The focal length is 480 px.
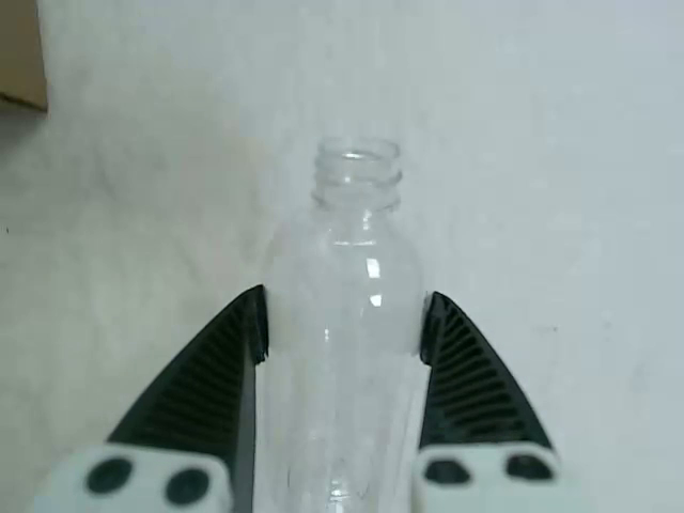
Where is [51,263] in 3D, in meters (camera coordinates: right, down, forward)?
(-0.134, 0.003, 0.217)

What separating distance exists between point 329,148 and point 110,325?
0.129 meters

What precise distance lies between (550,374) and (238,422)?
19.3 cm

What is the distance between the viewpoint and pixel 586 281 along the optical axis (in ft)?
0.780

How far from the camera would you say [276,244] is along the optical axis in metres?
0.224

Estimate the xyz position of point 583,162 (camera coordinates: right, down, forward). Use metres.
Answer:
(0.112, -0.045, 0.233)

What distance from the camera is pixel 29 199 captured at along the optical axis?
0.703 feet

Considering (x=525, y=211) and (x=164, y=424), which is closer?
(x=164, y=424)

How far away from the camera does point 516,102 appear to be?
0.747 feet

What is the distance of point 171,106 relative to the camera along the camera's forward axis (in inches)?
8.48

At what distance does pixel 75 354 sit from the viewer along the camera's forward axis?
0.725ft

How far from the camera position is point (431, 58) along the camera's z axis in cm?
22.3

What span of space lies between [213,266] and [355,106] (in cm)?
9.9

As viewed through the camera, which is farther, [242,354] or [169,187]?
[169,187]

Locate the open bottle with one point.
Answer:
(358, 172)

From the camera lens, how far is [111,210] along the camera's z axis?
21.8 centimetres

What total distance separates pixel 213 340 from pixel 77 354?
14.5 centimetres

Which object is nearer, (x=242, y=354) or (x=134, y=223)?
(x=242, y=354)
